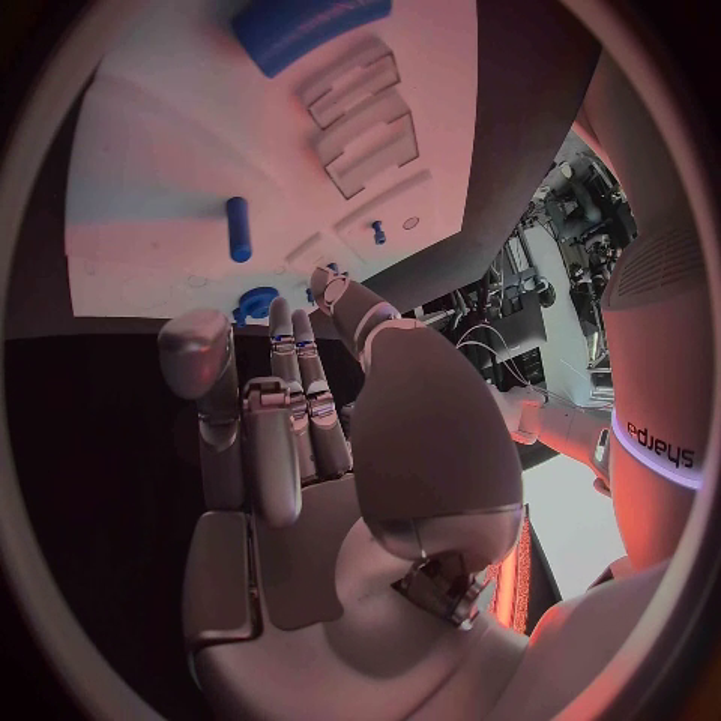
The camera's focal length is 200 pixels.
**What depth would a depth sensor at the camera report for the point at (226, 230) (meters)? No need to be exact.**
Approx. 0.14 metres.

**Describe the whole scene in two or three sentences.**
A grey robotic hand with jointed fingers reaches toward a pale board that holds several blue parts and has shallow recesses. To the right is a robot's body with lettering and a glowing band, and a cluttered area with equipment and cables is visible behind it. Reddish light tints much of the view.

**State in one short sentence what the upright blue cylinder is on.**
The blue cylinder is on the pale board.

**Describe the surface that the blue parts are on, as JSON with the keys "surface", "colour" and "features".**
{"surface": "board or panel", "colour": "white or pale, tinted pink", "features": "shallow recesses and raised outlines"}

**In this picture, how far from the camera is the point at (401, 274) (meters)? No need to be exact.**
Approx. 0.41 metres.

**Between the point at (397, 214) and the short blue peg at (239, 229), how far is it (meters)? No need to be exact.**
Approx. 0.17 metres.

